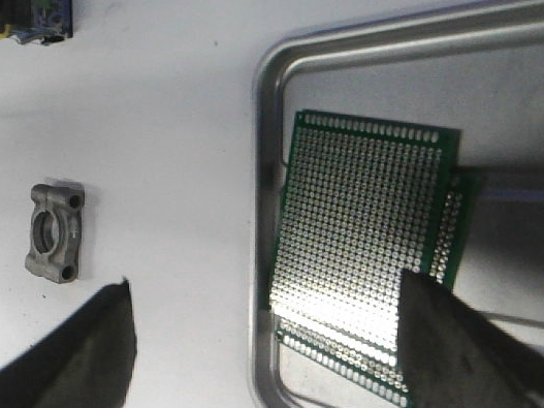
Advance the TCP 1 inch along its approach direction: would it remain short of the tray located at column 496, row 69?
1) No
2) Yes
2
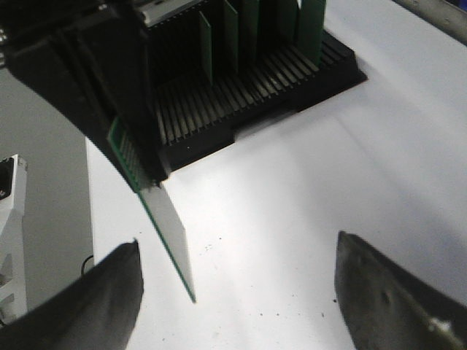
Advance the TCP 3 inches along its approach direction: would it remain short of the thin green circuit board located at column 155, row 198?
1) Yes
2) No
2
